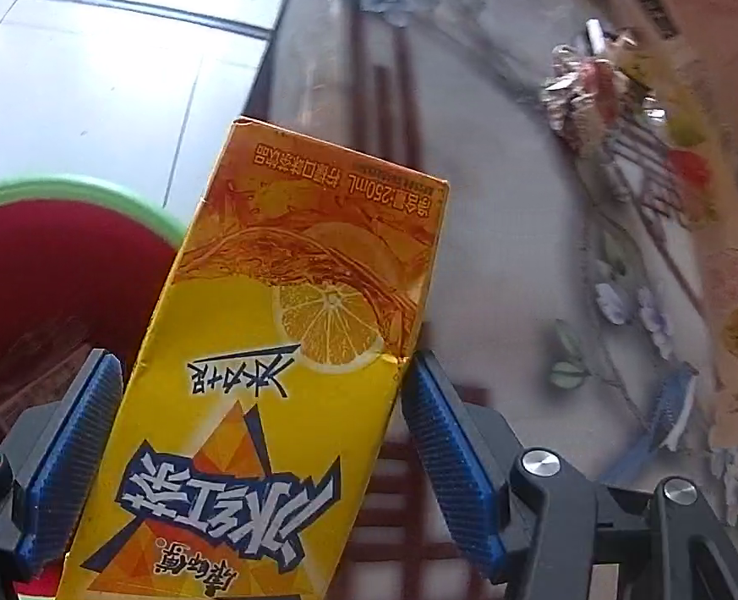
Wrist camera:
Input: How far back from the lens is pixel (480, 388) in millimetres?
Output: 245 mm.
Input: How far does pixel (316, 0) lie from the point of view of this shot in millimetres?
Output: 331 mm.
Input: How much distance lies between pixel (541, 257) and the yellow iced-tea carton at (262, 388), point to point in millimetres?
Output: 233 mm.
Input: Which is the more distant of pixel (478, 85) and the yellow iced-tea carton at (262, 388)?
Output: Pixel (478, 85).
